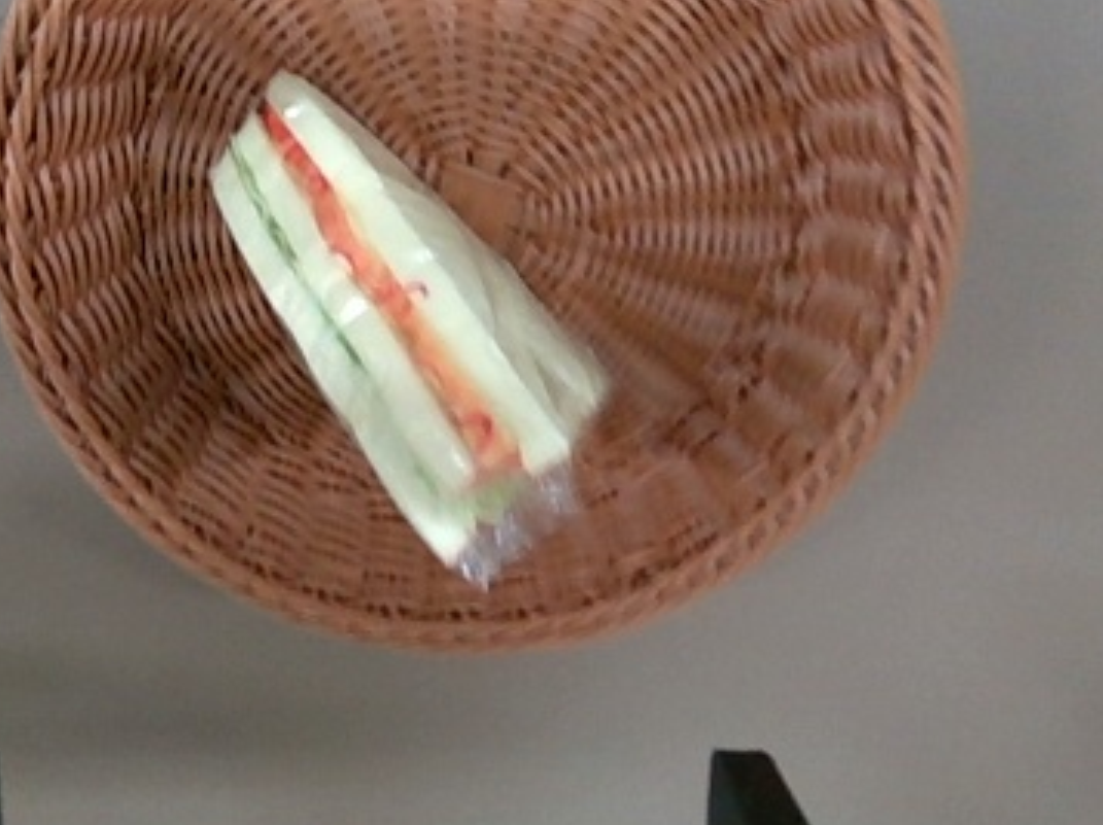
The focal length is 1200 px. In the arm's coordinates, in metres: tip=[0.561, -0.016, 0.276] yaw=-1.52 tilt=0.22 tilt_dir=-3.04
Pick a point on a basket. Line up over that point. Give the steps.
Basket: at (477, 168)
Going straight down, the gripper lands at: (396, 330)
Gap right in the picture ≈ 0.025 m
Gap up in the picture ≈ 0.028 m
Picture right, in the arm's axes = (cos(yaw), sin(yaw)) = (cos(-1.52), sin(-1.52)) = (0.051, -0.999)
Picture up, in the arm's axes = (-sin(yaw), cos(yaw)) = (0.999, 0.051)
Move = gap right × picture right + gap up × picture up = 0.025 × (0.051, -0.999) + 0.028 × (0.999, 0.051) = (0.029, -0.024) m
Target = tip + move = (0.561, -0.016) + (0.029, -0.024) = (0.590, -0.040) m
Length of the move = √(0.029² + (-0.024)²) = 0.038 m
Lined up before the move (within 0.02 m)? 0.038 ≥ 0.02, so no
